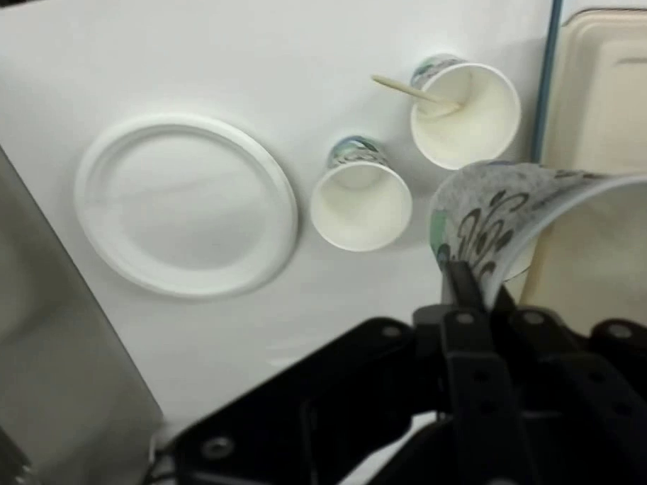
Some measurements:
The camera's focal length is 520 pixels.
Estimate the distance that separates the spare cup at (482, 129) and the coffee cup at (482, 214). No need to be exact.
30 centimeters

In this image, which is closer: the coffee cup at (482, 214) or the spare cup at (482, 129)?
the coffee cup

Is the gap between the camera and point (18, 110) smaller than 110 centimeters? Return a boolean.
true

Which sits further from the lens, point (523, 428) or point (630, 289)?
point (630, 289)

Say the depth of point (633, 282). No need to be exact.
19 centimeters

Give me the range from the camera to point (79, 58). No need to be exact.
50 centimeters

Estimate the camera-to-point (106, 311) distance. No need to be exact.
66 centimeters

